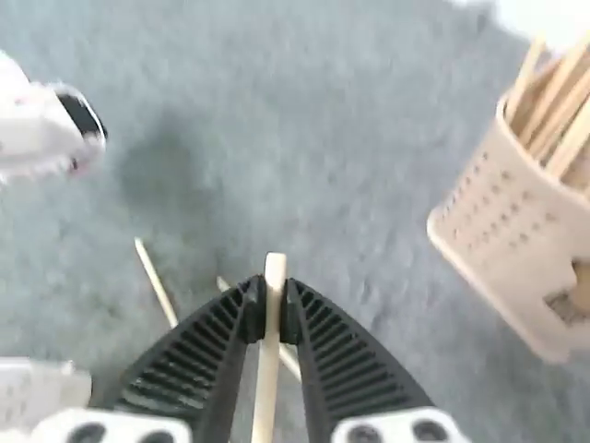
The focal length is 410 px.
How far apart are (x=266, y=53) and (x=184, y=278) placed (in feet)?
0.822

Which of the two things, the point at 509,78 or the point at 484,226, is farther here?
the point at 509,78

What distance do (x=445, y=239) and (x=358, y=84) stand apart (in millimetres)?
185

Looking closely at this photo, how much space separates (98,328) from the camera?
0.338m

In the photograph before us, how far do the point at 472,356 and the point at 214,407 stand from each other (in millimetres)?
286

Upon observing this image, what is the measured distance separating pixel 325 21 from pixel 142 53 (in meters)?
0.201

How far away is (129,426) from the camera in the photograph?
2.83 inches

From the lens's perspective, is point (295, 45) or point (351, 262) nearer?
point (351, 262)

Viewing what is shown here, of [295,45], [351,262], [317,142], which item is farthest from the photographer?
[295,45]

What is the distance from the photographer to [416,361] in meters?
0.319

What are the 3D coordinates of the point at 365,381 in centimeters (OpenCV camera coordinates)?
(1.3, 3.4, 8.9)

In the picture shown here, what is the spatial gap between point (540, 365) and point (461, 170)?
0.171m

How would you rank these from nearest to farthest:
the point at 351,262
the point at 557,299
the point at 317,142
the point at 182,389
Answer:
the point at 182,389
the point at 557,299
the point at 351,262
the point at 317,142

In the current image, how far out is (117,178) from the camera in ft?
1.284

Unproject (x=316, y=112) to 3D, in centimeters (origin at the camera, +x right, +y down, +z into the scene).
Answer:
(1.3, -10.9, 41.2)

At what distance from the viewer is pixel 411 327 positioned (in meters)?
0.328

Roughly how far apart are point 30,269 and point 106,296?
7.6cm

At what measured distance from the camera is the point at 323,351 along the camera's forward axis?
0.100m

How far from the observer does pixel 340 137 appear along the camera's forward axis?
1.306 ft

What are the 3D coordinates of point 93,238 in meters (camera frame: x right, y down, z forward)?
(-0.186, 0.015, 0.368)

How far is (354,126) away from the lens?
1.319 ft

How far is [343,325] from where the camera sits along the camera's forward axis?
0.108m

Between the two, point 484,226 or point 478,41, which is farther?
point 478,41
